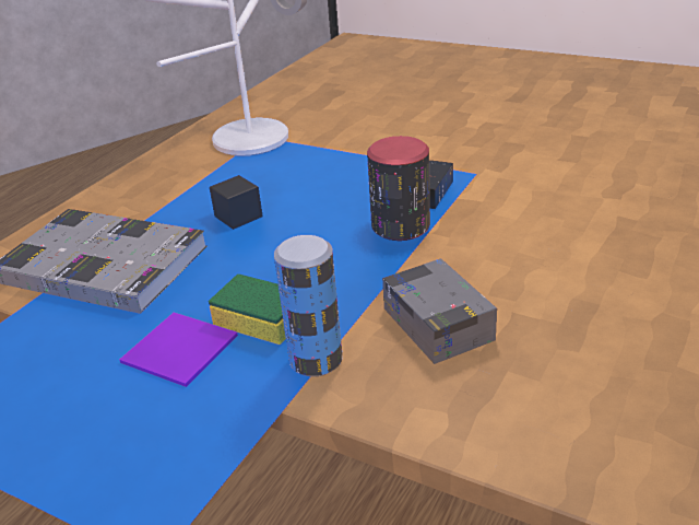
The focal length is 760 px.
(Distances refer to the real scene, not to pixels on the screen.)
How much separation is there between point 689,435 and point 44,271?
0.70m

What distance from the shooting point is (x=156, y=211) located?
1041 millimetres

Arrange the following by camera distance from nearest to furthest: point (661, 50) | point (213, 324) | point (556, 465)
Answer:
point (556, 465) → point (213, 324) → point (661, 50)

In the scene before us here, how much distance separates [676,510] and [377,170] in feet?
1.57

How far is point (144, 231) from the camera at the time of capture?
95.1 centimetres

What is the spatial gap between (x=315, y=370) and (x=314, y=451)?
105.2 cm

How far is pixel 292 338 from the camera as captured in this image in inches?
28.18

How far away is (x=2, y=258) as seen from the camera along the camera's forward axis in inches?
36.17

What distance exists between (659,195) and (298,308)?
552 millimetres

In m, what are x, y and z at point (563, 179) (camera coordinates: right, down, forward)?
(0.292, -0.113, 1.038)

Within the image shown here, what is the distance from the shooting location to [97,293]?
0.85 metres

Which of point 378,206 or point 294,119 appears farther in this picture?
point 294,119

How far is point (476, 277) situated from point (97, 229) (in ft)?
1.57

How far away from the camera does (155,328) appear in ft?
2.67

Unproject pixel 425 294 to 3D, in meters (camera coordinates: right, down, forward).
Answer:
(0.077, 0.033, 0.768)

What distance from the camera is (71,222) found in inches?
38.67

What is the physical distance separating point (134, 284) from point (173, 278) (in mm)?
56

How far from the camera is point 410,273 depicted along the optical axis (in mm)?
801

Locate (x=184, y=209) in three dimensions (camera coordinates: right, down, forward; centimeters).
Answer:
(-22.6, -7.2, 104.0)

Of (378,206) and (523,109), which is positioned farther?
(523,109)

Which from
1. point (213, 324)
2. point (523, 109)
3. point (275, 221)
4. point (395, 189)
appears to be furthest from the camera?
point (523, 109)

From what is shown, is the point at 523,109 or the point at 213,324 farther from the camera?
the point at 523,109

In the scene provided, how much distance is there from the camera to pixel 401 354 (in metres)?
0.76
